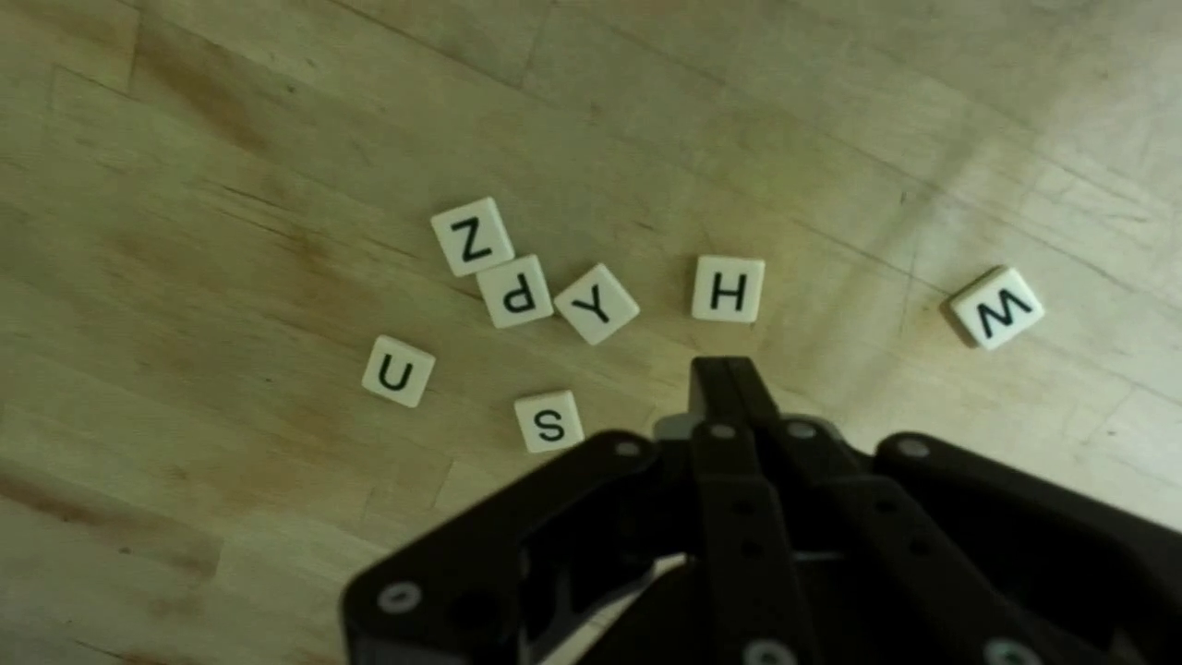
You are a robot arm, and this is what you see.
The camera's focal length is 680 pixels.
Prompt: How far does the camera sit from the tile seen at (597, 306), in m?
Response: Approx. 0.197 metres.

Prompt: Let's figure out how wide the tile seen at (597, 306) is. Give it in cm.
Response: Approx. 1.9 centimetres.

